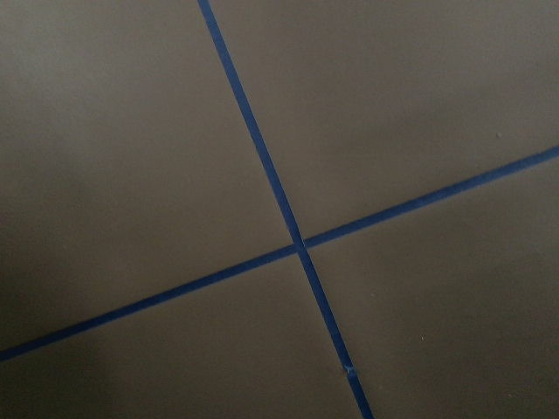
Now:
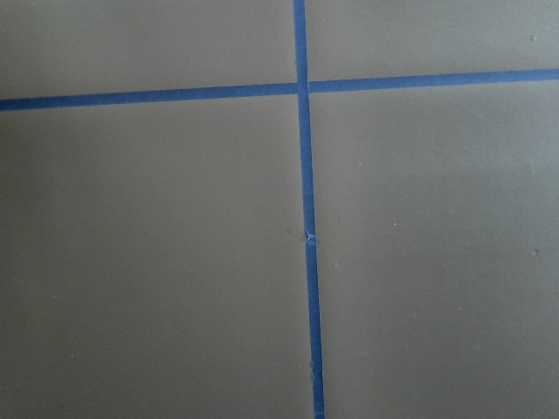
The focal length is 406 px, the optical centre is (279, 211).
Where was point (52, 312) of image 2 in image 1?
out of view
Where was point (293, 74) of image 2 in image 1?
[288, 237]
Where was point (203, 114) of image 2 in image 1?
[225, 293]
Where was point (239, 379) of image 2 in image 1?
out of view
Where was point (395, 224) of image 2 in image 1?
[422, 339]
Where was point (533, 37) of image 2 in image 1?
[498, 134]
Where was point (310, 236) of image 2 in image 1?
[349, 368]
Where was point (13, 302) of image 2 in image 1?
out of view
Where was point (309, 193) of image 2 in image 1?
[336, 333]
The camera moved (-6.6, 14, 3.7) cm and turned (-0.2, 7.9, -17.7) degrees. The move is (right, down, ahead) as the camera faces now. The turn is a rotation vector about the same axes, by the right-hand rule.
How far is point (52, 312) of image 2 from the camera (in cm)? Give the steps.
Match in image 1: out of view, so can't triangulate
Depth by eye ≈ 37.9 cm
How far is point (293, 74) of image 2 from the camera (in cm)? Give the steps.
Match in image 1: (288, 237)
Lens distortion: small
With the camera's turn undone = (288, 237) rotated by (0.2, -7.9, 17.7) degrees = (224, 229)
Shift in y = 229 - 74 = 155 px
Pixels from centre = 229 - 211 = 18 px
Depth = (focal length * move down - pixels from centre * move ahead) / shift = (406 * 14 - 18 * 3.7) / 155 = (5684 - 66.6) / 155 = 5617.4 / 155 = 36.2 cm
